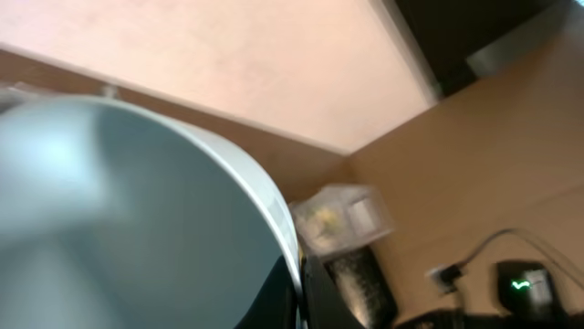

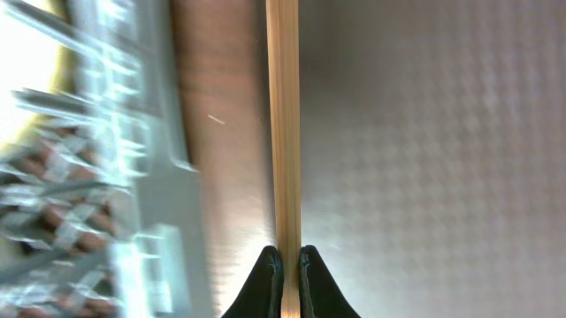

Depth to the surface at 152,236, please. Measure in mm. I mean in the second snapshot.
~233 millimetres
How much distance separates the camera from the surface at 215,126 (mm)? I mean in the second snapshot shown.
~238 millimetres
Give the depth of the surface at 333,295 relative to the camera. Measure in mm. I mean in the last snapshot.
~64 millimetres
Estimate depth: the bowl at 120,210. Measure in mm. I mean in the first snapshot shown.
~138 millimetres
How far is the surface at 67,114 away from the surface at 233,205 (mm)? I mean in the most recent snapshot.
~148 millimetres
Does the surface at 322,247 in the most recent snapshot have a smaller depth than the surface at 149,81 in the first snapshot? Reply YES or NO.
YES
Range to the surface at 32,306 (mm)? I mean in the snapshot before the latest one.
~120 millimetres
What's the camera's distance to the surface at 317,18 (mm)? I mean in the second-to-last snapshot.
~489 millimetres
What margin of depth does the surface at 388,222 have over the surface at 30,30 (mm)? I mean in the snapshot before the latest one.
~771 millimetres
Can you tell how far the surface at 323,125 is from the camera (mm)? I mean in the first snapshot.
~872 millimetres
